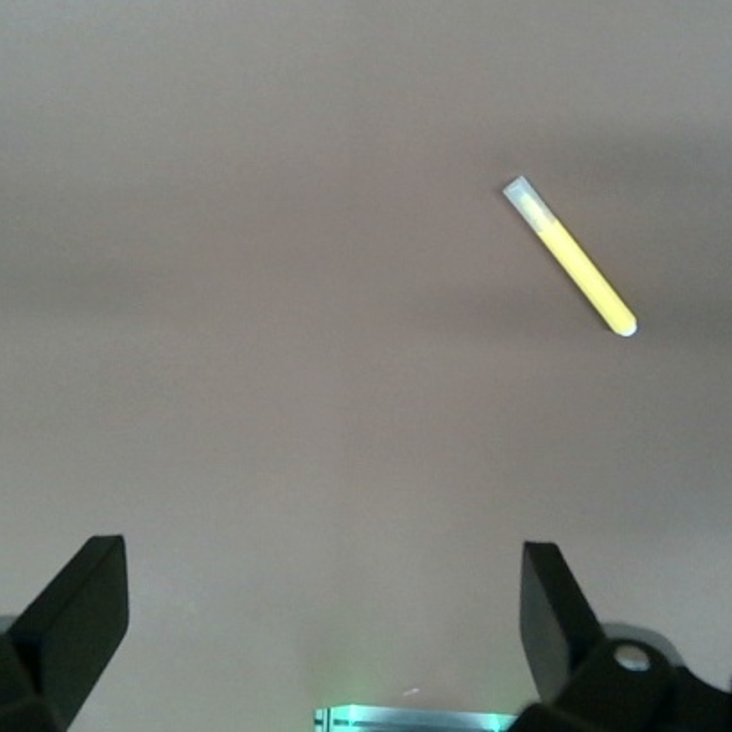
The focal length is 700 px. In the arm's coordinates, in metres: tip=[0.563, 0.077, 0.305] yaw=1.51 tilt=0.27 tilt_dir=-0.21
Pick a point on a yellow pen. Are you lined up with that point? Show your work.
Yellow pen: pixel (571, 256)
Going straight down, the gripper lands at: (373, 218)
Gap right in the image ≈ 0.126 m
Gap up in the image ≈ -0.022 m
Image right, in the arm's axes = (cos(yaw), sin(yaw)) = (cos(1.51), sin(1.51)) = (0.061, 0.998)
Image up, in the arm's axes = (-sin(yaw), cos(yaw)) = (-0.998, 0.061)
Move = gap right × image right + gap up × image up = 0.126 × (0.061, 0.998) + (-0.022) × (-0.998, 0.061) = (0.030, 0.124) m
Goal = tip + move = (0.563, 0.077) + (0.030, 0.124) = (0.593, 0.201) m
Distance to move = √(0.030² + 0.124²) = 0.128 m
Lined up (within 0.02 m)? 0.128 ≥ 0.02, so no
